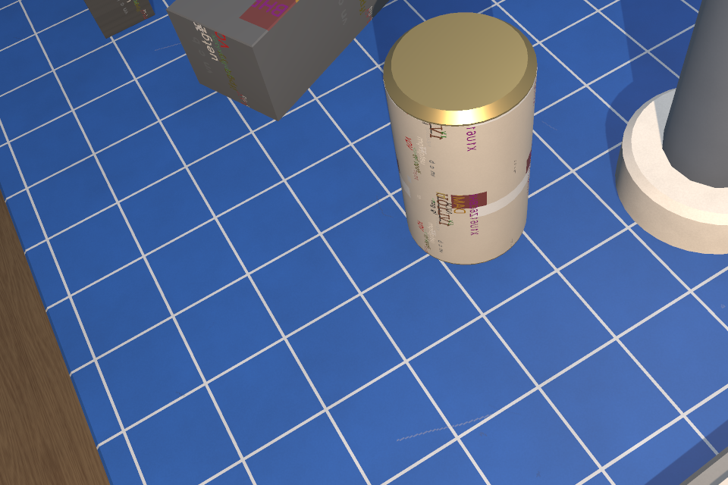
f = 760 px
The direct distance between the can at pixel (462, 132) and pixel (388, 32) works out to 223 mm.
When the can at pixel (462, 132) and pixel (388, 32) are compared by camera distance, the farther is pixel (388, 32).
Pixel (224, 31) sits 441 mm from the camera.
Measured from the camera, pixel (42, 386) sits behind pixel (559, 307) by 951 mm.
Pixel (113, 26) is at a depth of 548 mm.
